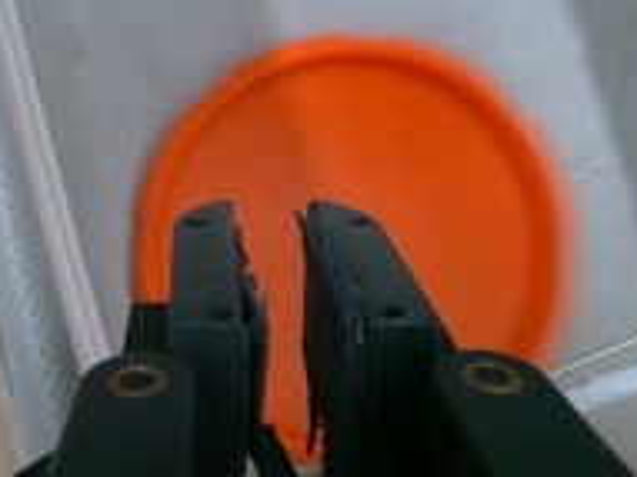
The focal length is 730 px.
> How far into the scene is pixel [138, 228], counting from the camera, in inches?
approx. 10.2in
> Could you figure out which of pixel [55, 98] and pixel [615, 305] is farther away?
pixel [615, 305]
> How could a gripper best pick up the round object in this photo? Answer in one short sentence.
Grip it by its raised rim rather than trying to grasp the flat middle.
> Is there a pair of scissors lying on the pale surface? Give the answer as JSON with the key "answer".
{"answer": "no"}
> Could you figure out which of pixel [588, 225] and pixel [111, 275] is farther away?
pixel [588, 225]
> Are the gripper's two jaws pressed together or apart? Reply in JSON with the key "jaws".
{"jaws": "apart"}
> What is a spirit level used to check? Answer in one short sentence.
A spirit level checks whether a surface is perfectly horizontal or vertical.
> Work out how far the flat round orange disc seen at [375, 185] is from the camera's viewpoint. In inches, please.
approx. 10.9in
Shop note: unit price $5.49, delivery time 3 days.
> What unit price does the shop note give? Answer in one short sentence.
The unit price is $5.49.
